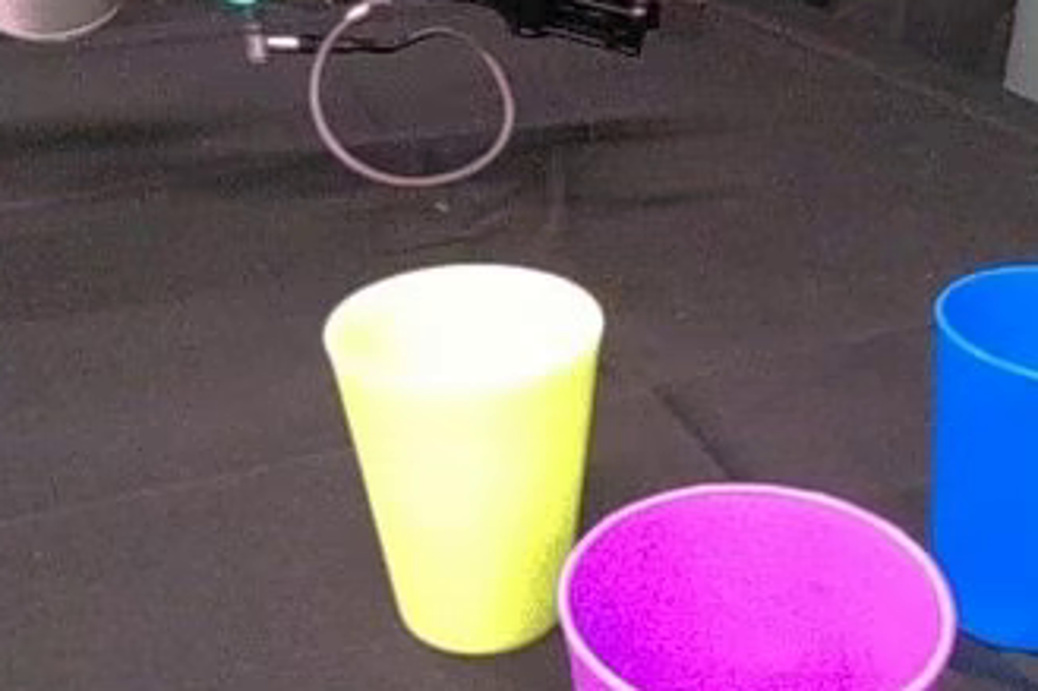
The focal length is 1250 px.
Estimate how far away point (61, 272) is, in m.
0.512
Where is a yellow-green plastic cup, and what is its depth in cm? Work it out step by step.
Position in the image: (477, 544)
Opposite edges: (463, 266), (463, 651)
Apparent size = 651 − 266 = 385 px
Physical size ≈ 9.6 cm
Depth = focal length × physical size ÷ apparent size = 1250 × 9.6 ÷ 385 = 31.2 cm
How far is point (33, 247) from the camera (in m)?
0.535
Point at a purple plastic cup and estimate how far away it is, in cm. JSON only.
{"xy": [755, 629], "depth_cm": 24.2}
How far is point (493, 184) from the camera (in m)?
0.594
